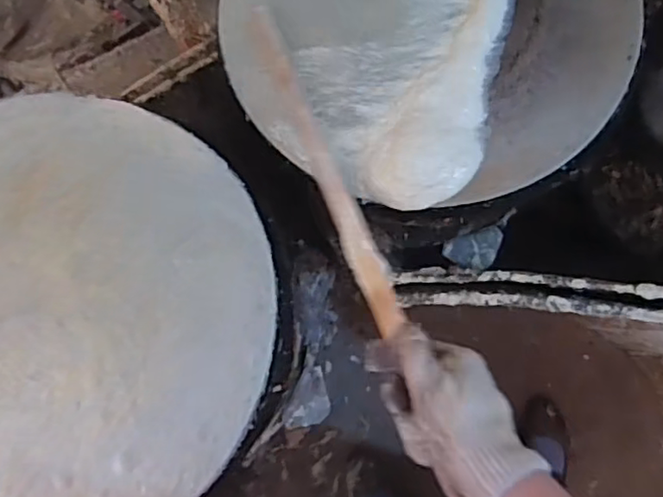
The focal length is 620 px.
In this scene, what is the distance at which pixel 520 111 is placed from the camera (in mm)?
520

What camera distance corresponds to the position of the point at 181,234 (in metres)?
0.538

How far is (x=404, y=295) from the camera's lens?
23.97 inches

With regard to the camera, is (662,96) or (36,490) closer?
(36,490)

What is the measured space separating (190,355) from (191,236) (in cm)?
9.8

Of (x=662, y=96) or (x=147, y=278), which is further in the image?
(x=662, y=96)

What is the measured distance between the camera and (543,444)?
1.243 meters

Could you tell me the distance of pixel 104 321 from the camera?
52.8 cm

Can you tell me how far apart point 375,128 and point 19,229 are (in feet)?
1.033

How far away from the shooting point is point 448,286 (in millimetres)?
607

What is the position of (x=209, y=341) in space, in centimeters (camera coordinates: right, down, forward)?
(-9.8, 7.4, 52.1)

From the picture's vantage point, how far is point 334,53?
0.541 meters

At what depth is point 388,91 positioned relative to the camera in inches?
20.91

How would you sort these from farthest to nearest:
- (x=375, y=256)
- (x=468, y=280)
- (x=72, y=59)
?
(x=72, y=59) > (x=468, y=280) > (x=375, y=256)

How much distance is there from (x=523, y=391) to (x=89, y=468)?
101.6cm

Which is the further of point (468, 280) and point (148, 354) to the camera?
point (468, 280)

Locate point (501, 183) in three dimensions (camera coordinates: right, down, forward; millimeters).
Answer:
(145, -56, 514)

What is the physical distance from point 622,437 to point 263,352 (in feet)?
3.439

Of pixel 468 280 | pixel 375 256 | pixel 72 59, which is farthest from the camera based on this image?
pixel 72 59

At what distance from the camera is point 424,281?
0.605 metres

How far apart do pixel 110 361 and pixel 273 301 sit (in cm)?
13.8

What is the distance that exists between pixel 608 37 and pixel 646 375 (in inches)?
37.66

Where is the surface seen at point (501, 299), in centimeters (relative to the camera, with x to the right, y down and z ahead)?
(16.5, 4.8, 59.1)
